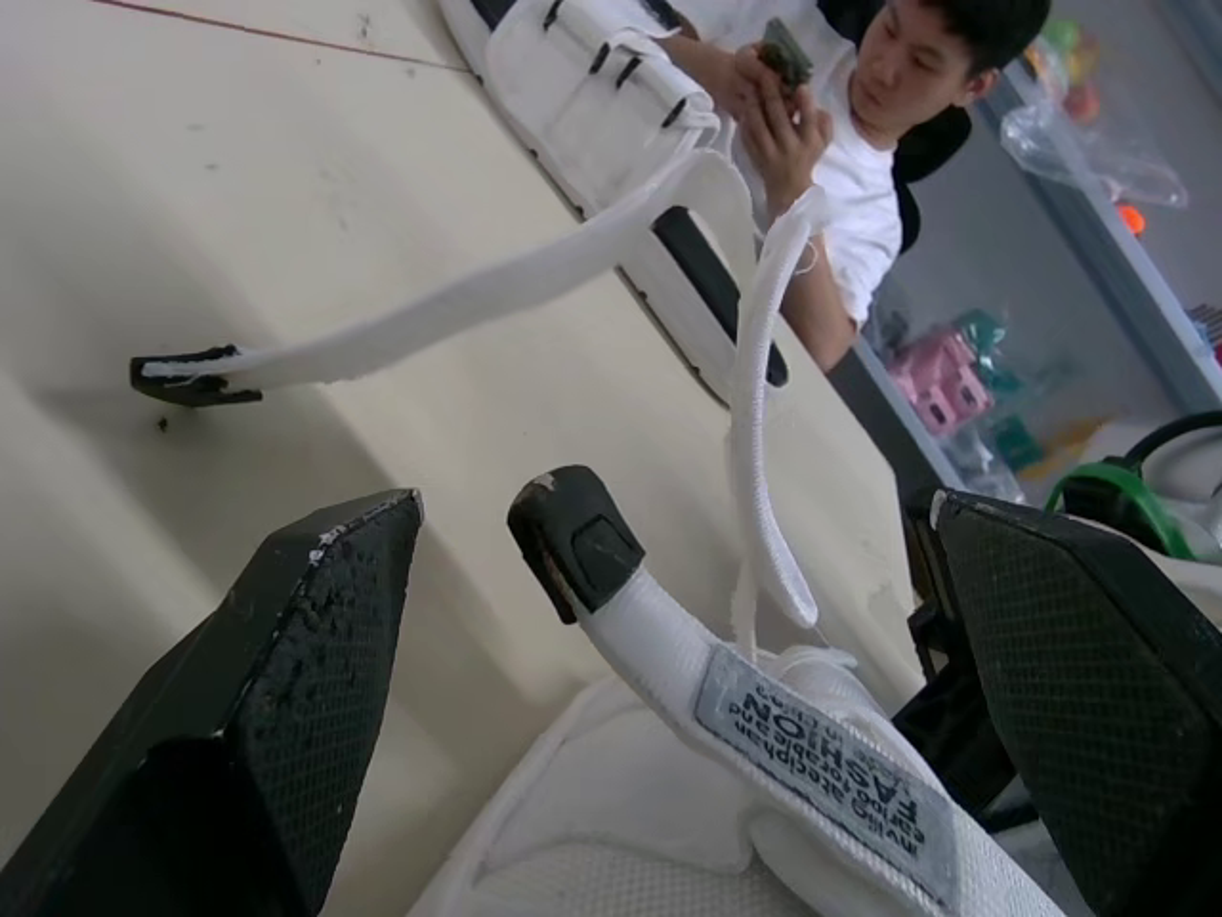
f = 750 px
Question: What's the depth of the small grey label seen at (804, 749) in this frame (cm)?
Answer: About 7.7 centimeters

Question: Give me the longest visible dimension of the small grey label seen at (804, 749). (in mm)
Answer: About 32 millimeters

